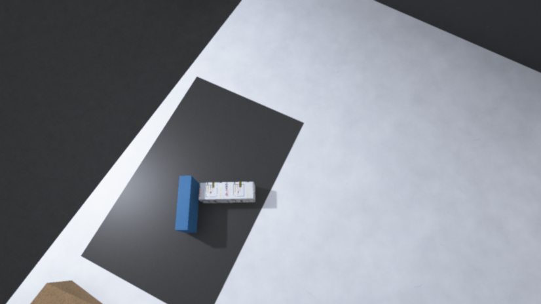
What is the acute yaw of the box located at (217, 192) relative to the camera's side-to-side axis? About 1°
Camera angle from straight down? About 19°
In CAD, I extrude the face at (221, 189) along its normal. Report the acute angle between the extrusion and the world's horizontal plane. About 90°
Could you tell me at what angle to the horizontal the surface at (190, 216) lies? About 88°
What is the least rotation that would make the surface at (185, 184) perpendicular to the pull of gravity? About 0°
